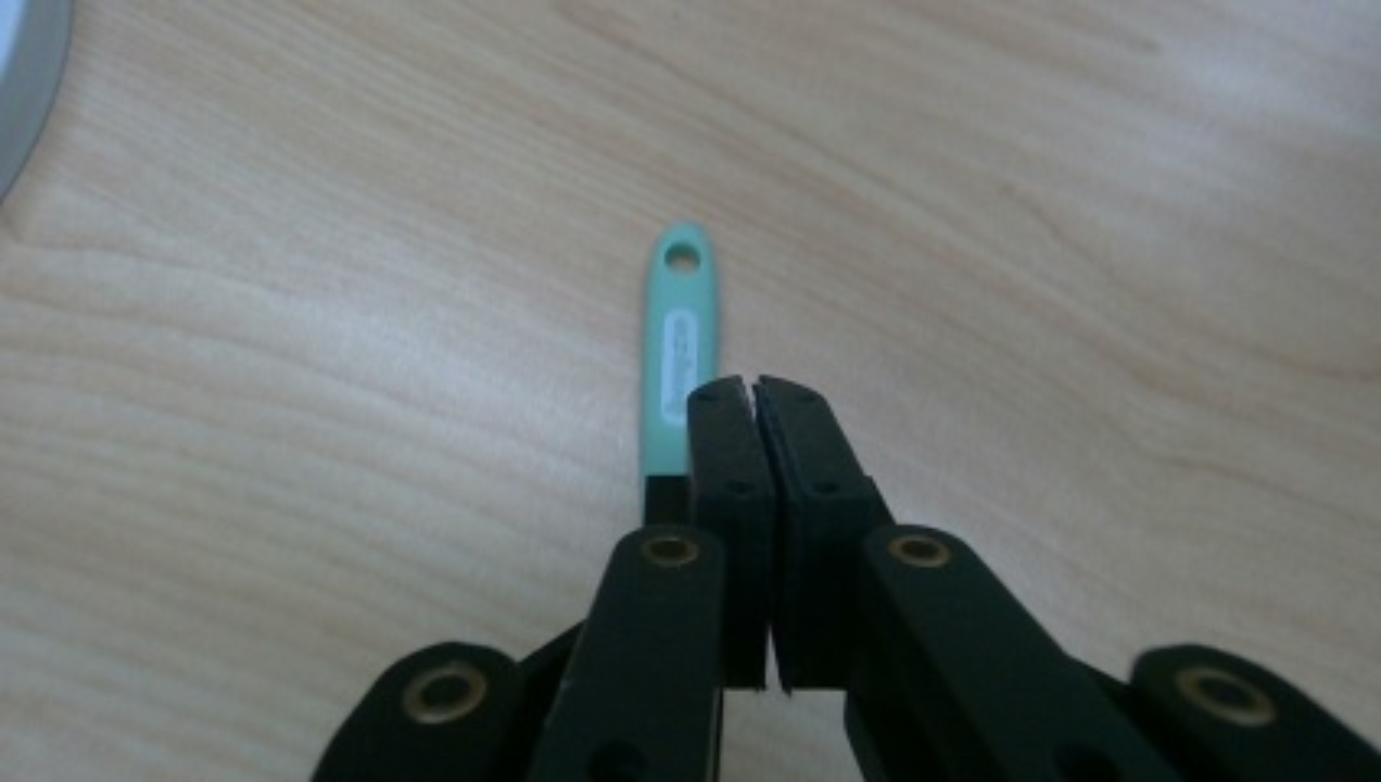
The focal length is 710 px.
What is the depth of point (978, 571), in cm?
6.8
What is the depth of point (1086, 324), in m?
0.158
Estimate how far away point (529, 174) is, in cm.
15.9
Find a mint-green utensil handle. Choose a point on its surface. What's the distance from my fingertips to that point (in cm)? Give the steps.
Where the fingertips would meet: at (745, 431), depth ≈ 11.2 cm
Mint-green utensil handle: at (679, 317), depth ≈ 14.7 cm
Ahead = object depth - fingertip depth = 14.7 - 11.2 = 3.5 cm
Right of the fingertips ≈ -1.1 cm
Down from the fingertips ≈ -2.2 cm
Straight-line distance = √(ahead² + right² + down²) = √(3.5² + (-1.1)² + (-2.2)²) = 4.3 cm
